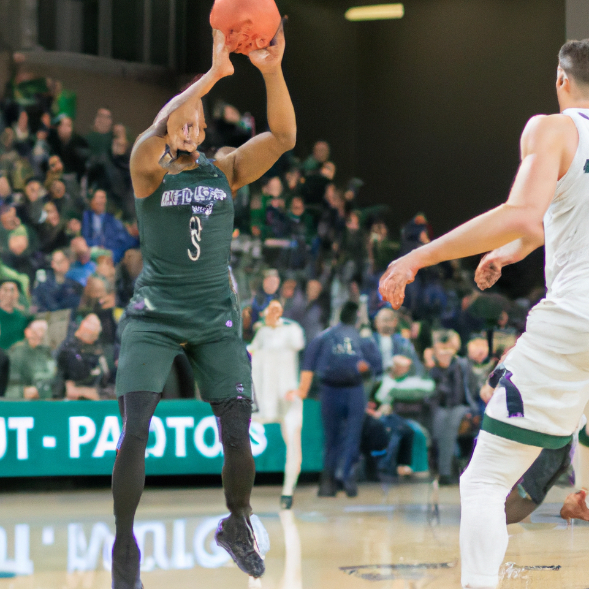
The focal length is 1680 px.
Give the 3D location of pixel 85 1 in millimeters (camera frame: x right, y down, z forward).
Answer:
(-3461, -4852, 27876)

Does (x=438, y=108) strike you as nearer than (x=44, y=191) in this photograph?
No

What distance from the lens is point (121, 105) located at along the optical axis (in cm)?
2745

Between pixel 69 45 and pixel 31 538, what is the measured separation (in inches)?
669

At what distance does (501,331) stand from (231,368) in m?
12.2

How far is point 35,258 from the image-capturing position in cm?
1930

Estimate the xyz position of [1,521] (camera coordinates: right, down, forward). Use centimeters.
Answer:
(-231, 178, 1326)

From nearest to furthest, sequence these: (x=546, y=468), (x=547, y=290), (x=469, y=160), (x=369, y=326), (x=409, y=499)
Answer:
(x=547, y=290) < (x=546, y=468) < (x=409, y=499) < (x=369, y=326) < (x=469, y=160)

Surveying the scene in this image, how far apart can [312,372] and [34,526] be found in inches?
166

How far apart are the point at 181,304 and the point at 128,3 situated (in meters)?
22.6

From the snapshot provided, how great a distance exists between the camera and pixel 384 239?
76.5 ft

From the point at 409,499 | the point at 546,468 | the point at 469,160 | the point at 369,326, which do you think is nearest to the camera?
the point at 546,468

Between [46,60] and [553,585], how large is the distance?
1935cm

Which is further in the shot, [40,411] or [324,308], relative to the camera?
[324,308]

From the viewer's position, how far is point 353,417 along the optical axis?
53.4 feet

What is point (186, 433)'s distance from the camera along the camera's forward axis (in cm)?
1676

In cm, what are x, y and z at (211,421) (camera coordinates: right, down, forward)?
(-83, 127, 1682)

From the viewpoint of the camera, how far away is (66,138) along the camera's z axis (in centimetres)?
2221

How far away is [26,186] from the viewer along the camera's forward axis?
20481 mm

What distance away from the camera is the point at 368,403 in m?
17.3

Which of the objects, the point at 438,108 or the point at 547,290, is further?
the point at 438,108

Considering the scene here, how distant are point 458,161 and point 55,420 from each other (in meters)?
15.1

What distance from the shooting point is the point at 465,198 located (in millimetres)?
29610
